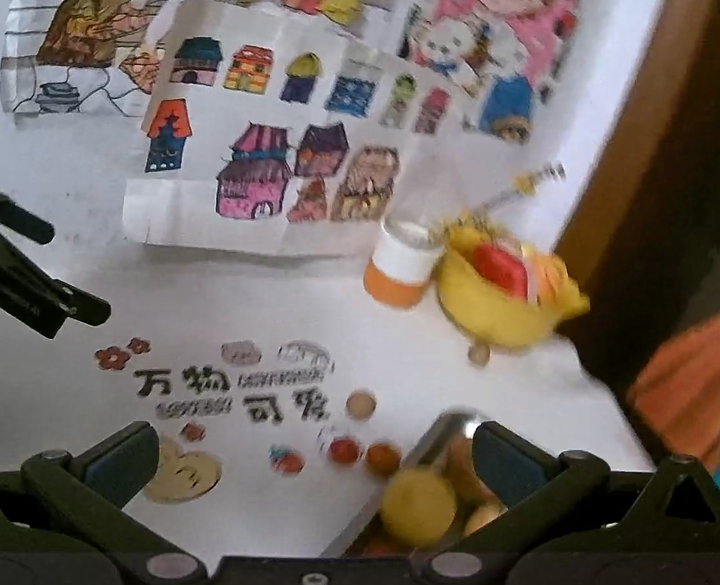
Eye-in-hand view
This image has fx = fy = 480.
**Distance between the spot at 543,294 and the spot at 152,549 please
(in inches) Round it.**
25

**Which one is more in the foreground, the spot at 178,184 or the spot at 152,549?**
spot at 152,549

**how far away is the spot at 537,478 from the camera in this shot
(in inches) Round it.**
4

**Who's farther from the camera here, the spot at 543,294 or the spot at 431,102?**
spot at 543,294

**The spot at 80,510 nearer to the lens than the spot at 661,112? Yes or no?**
yes

